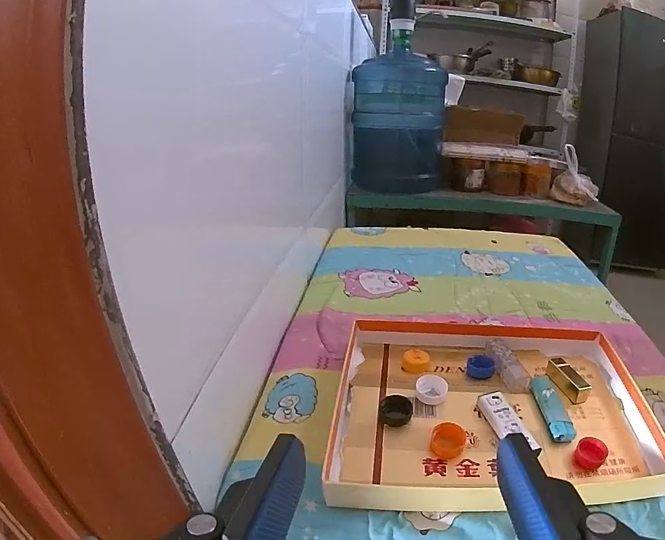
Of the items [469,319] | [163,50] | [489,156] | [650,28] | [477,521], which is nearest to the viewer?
[163,50]

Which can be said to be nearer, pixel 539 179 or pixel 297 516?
pixel 297 516

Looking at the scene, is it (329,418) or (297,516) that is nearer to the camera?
(297,516)

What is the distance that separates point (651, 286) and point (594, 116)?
0.97 meters

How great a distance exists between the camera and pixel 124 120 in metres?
0.20

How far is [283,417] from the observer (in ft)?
1.21

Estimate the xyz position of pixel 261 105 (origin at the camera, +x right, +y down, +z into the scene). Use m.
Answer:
(-0.079, -0.174, 0.412)

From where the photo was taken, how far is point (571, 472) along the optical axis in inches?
10.90

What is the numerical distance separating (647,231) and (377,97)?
1768 millimetres

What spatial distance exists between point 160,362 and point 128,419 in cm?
4.6

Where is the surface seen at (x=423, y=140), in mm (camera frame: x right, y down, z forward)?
(240, -367, 1107)

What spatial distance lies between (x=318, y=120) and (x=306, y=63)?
0.476 feet

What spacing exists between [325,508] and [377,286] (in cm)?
38.5

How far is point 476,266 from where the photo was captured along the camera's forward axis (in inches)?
26.78

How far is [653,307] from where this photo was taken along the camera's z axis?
5.071 ft

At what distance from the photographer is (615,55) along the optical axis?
151.6 cm

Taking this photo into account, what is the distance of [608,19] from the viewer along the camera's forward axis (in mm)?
1524

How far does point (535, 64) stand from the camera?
202.5cm

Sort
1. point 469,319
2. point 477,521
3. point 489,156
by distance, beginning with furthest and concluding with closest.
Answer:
point 489,156
point 469,319
point 477,521

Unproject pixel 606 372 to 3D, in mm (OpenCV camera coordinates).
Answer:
(305, 109, 383)

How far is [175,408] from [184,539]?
0.21 m

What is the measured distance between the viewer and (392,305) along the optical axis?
563 millimetres

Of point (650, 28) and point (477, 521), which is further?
point (650, 28)
